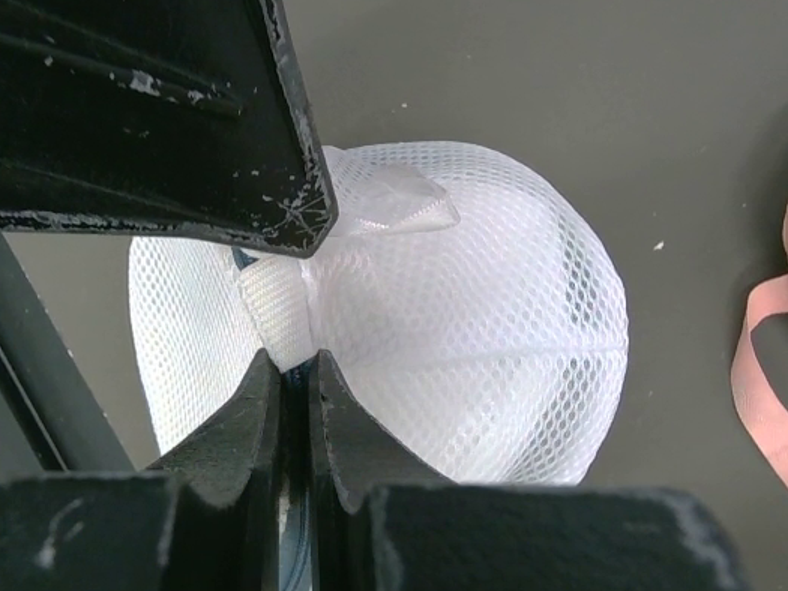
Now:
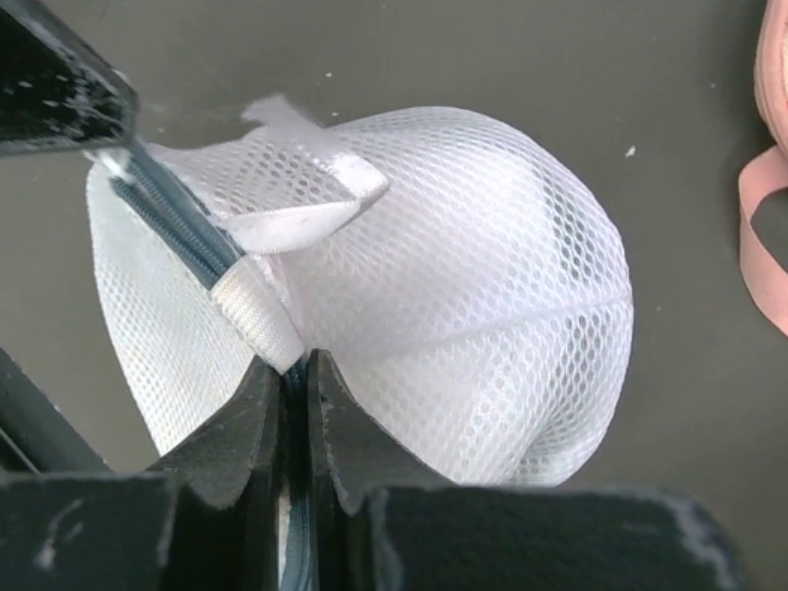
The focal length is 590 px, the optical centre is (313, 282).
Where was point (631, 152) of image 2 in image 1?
[659, 246]
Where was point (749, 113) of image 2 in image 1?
[773, 238]
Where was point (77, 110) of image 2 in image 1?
moved
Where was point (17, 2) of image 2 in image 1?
moved
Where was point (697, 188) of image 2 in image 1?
[709, 292]
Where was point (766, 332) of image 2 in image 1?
[739, 436]
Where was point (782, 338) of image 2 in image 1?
[752, 445]
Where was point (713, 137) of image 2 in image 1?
[734, 250]
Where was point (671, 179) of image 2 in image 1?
[689, 279]
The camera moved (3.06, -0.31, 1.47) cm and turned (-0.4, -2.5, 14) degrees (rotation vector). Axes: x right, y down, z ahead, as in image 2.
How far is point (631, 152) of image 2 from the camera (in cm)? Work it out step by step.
In image 1: (659, 246)
Lens distortion: small
With the camera's turn undone = (659, 246) rotated by (0.4, 2.5, -14) degrees = (674, 153)
Parallax in x = 674 - 631 = 43 px
Pixels from centre = 674 - 313 = 361 px
Depth = (focal length * move right - pixels from centre * move ahead) / parallax = (590 * 3.06 - 361 * 1.47) / 43 = (1805.4 - 530.67) / 43 = 1274.73 / 43 = 29.6 cm
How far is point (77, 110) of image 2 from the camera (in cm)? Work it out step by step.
In image 1: it moved, so can't triangulate
Estimated depth: about 12.0 cm
